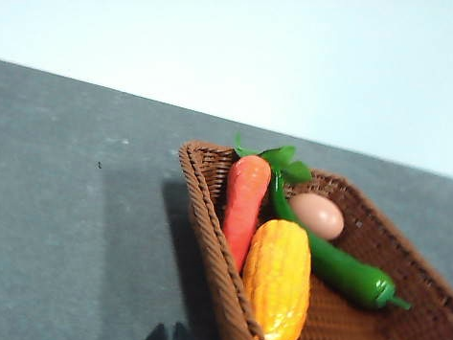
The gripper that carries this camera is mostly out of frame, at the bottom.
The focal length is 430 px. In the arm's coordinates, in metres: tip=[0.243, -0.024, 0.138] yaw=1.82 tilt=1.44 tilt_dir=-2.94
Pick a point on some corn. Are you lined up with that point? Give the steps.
Corn: at (279, 282)
Where the gripper would land if lowered straight down: below the picture
Error right in the picture ≈ 0.090 m
Error up in the picture ≈ 0.137 m
Picture right, in the arm's axes = (cos(yaw), sin(yaw)) = (cos(1.82), sin(1.82)) = (-0.247, 0.969)
Picture up, in the arm's axes = (-sin(yaw), cos(yaw)) = (-0.969, -0.247)
Move = error right × picture right + error up × picture up = 0.090 × (-0.247, 0.969) + 0.137 × (-0.969, -0.247) = (-0.155, 0.053) m
Target = tip + move = (0.243, -0.024) + (-0.155, 0.053) = (0.088, 0.029) m
Length of the move = √((-0.155)² + 0.053²) = 0.164 m
Lined up (within 0.02 m)? 0.164 ≥ 0.02, so no
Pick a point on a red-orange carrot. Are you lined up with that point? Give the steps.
Red-orange carrot: at (246, 201)
Where the gripper would land if lowered straight down: below the picture
Error right in the picture ≈ 0.084 m
Error up in the picture ≈ 0.247 m
Picture right, in the arm's axes = (cos(yaw), sin(yaw)) = (cos(1.82), sin(1.82)) = (-0.247, 0.969)
Picture up, in the arm's axes = (-sin(yaw), cos(yaw)) = (-0.969, -0.247)
Move = error right × picture right + error up × picture up = 0.084 × (-0.247, 0.969) + 0.247 × (-0.969, -0.247) = (-0.260, 0.020) m
Target = tip + move = (0.243, -0.024) + (-0.260, 0.020) = (-0.017, -0.004) m
Length of the move = √((-0.260)² + 0.020²) = 0.261 m
Lined up (within 0.02 m)? 0.261 ≥ 0.02, so no
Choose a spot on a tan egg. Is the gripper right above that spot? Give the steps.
Tan egg: at (318, 216)
Where the gripper would land if lowered straight down: below the picture
Error right in the picture ≈ 0.165 m
Error up in the picture ≈ 0.279 m
Picture right, in the arm's axes = (cos(yaw), sin(yaw)) = (cos(1.82), sin(1.82)) = (-0.247, 0.969)
Picture up, in the arm's axes = (-sin(yaw), cos(yaw)) = (-0.969, -0.247)
Move = error right × picture right + error up × picture up = 0.165 × (-0.247, 0.969) + 0.279 × (-0.969, -0.247) = (-0.311, 0.091) m
Target = tip + move = (0.243, -0.024) + (-0.311, 0.091) = (-0.068, 0.067) m
Length of the move = √((-0.311)² + 0.091²) = 0.324 m
Lined up (within 0.02 m)? 0.324 ≥ 0.02, so no
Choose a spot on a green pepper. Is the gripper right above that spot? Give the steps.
Green pepper: at (341, 268)
Where the gripper would land if lowered straight down: below the picture
Error right in the picture ≈ 0.168 m
Error up in the picture ≈ 0.208 m
Picture right, in the arm's axes = (cos(yaw), sin(yaw)) = (cos(1.82), sin(1.82)) = (-0.247, 0.969)
Picture up, in the arm's axes = (-sin(yaw), cos(yaw)) = (-0.969, -0.247)
Move = error right × picture right + error up × picture up = 0.168 × (-0.247, 0.969) + 0.208 × (-0.969, -0.247) = (-0.243, 0.111) m
Target = tip + move = (0.243, -0.024) + (-0.243, 0.111) = (0.000, 0.087) m
Length of the move = √((-0.243)² + 0.111²) = 0.267 m
Lined up (within 0.02 m)? 0.267 ≥ 0.02, so no
